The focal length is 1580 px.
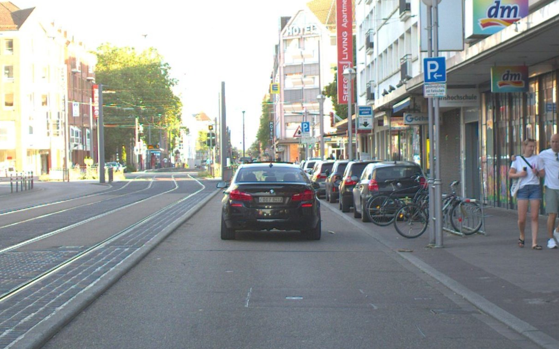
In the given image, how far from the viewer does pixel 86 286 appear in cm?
1810

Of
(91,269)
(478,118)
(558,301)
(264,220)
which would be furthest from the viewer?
(478,118)

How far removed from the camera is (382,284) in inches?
774

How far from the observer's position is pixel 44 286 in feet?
59.7

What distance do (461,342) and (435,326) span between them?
1.36 metres

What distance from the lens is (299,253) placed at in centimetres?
2566

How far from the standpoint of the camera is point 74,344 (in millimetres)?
12854

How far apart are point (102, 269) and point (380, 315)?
19.2ft

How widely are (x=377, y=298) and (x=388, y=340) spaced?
398 centimetres

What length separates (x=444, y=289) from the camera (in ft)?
62.0

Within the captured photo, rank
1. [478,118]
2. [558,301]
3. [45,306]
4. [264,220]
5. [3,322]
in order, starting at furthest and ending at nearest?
[478,118], [264,220], [558,301], [45,306], [3,322]

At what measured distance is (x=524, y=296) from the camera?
17.4 meters

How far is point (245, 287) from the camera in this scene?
18.9 metres

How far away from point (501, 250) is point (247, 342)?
489 inches

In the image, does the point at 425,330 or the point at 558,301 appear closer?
the point at 425,330

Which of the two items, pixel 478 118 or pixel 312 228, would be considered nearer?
pixel 312 228

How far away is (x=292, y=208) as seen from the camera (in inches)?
1127

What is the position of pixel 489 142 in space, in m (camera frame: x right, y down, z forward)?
(6.41, -0.97, 48.21)

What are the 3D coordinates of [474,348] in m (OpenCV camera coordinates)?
(1.59, 1.42, 12.92)

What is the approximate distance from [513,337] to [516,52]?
59.9 ft

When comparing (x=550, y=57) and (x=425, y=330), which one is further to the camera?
(x=550, y=57)

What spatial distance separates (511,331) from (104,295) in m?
4.59

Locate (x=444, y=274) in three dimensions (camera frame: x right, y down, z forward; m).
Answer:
(2.20, 1.32, 20.99)
